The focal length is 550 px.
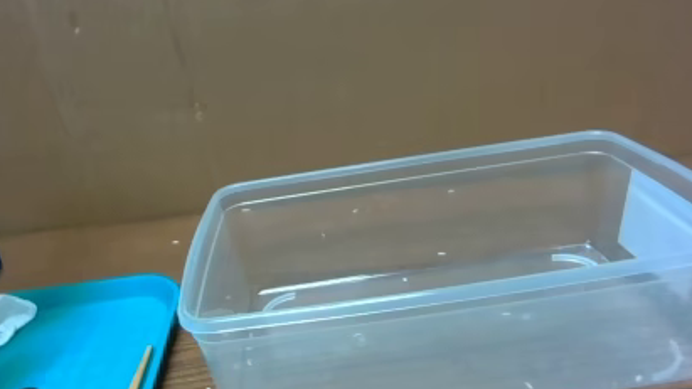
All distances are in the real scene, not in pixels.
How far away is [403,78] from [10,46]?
1.359ft

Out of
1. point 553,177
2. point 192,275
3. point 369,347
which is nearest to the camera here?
point 369,347

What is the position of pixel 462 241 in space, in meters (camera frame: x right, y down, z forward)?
(0.095, 0.040, 0.459)

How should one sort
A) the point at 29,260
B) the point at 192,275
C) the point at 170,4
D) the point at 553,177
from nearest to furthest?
the point at 192,275
the point at 553,177
the point at 170,4
the point at 29,260

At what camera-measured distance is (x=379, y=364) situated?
0.295 metres

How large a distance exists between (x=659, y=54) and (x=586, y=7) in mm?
94

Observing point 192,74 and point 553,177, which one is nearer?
point 553,177

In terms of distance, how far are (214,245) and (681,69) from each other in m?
0.513

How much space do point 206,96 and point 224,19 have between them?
84 mm

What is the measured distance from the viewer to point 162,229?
61.0 cm

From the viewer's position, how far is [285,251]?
1.466 ft

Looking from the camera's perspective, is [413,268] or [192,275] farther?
[413,268]

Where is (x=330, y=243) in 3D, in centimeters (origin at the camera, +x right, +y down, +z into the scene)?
(-1.3, 4.0, 44.9)

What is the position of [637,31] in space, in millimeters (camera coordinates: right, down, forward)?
(289, -162, 570)

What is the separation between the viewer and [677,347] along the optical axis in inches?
12.38

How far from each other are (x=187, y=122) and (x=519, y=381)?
17.20 inches

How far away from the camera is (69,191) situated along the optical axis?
631 millimetres

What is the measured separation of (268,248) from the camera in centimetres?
44.3

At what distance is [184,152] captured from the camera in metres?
0.613

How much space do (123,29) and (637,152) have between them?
1.577 feet

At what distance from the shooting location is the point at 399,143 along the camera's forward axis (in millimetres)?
615

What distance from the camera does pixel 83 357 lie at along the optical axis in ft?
1.328

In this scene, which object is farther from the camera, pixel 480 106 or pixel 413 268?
pixel 480 106
